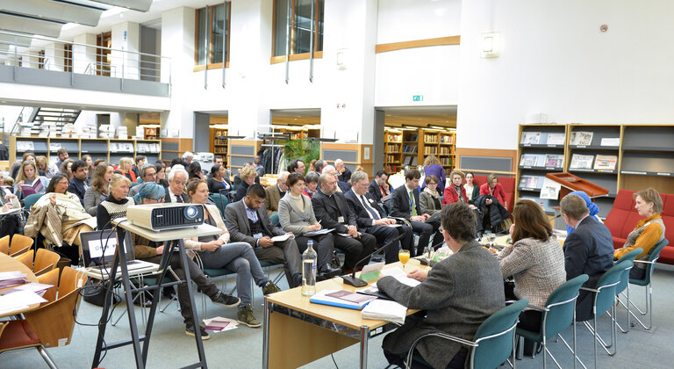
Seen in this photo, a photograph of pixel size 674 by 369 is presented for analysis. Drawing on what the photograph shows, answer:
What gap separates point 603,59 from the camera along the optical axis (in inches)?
338

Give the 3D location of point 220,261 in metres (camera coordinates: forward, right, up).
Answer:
(4.43, -1.03, -0.68)

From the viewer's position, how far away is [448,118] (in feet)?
47.6

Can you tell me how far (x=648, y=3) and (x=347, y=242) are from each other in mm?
6500

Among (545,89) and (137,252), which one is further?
(545,89)

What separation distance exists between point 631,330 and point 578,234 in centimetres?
158

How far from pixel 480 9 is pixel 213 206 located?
7.23 meters

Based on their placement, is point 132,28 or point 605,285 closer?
point 605,285

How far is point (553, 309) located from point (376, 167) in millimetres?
9453

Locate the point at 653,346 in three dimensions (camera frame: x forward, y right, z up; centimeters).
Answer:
(420, 265, -135)

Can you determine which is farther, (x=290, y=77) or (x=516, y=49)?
(x=290, y=77)

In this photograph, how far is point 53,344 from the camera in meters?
2.73

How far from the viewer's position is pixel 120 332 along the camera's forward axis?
4.05 meters

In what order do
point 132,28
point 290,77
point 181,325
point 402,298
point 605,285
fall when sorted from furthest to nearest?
1. point 132,28
2. point 290,77
3. point 181,325
4. point 605,285
5. point 402,298

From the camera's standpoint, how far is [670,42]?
794 centimetres

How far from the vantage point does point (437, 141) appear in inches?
639

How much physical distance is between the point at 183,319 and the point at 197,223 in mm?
2024

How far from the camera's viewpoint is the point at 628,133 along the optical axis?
27.0 feet

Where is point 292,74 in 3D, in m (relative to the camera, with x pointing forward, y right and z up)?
(13.34, -1.18, 2.93)

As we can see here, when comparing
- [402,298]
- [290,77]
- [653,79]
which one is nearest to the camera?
[402,298]

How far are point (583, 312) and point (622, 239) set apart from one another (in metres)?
3.65

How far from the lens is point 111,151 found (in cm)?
1433

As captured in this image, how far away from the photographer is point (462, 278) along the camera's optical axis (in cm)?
246
